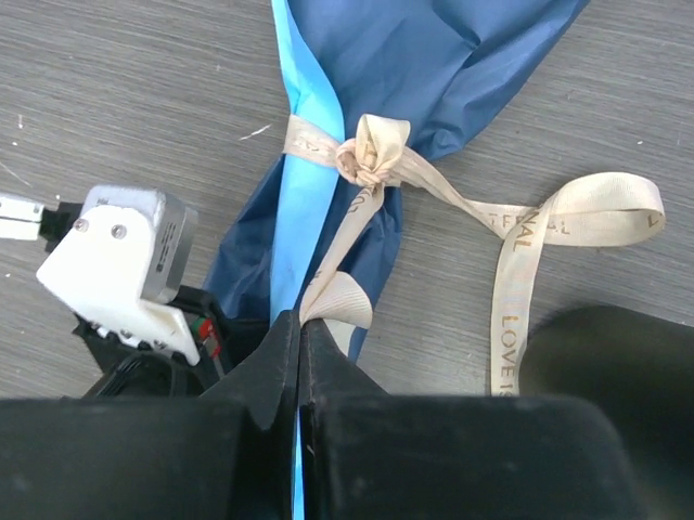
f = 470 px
**Question:** Please tell me the depth of point <326, 102> as seen from the camera. Answer in cm. Answer in JSON.
**Answer:** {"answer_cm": 26.7}

**Question:** Need depth of point <378, 159> from the camera. Answer in cm. Answer in JSON.
**Answer:** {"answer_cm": 26.4}

**Question:** Estimate how far from the lens point <665, 491> is. Answer in cm. Answer in JSON.
**Answer:** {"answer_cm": 17.4}

